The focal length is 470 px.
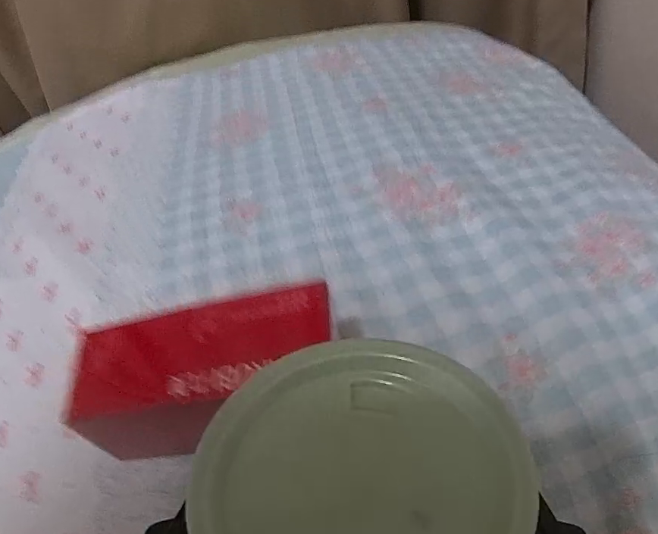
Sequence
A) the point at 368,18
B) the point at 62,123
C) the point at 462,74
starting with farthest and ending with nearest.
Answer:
1. the point at 368,18
2. the point at 62,123
3. the point at 462,74

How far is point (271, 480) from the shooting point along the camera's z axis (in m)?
0.08

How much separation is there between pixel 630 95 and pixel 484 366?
47.8 centimetres

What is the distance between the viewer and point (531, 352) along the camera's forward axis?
166 millimetres

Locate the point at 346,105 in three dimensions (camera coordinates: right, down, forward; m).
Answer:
(0.011, -0.120, 0.329)

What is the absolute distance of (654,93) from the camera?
0.40 m

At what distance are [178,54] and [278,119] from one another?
0.940ft

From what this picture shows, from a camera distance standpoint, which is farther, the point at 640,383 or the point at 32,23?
the point at 32,23

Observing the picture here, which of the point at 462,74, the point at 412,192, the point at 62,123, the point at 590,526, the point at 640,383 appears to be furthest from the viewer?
the point at 62,123

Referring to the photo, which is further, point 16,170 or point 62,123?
point 62,123

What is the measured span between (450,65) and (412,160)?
0.17 metres

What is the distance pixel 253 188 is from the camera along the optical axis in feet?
0.90

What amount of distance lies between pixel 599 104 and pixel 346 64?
351 mm

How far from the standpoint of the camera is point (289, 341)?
0.14 m

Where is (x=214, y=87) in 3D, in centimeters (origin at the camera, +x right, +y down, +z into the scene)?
(-10.4, -16.7, 39.5)

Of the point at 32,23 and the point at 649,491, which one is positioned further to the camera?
the point at 32,23

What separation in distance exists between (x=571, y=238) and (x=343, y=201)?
11.9 cm

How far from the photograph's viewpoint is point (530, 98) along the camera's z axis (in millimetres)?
328

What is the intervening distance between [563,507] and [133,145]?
1.224 feet

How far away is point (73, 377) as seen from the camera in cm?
15.2

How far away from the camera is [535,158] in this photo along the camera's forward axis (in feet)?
0.86

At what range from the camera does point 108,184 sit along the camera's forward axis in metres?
0.31

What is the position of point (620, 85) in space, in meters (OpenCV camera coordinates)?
(0.342, -0.241, 0.458)
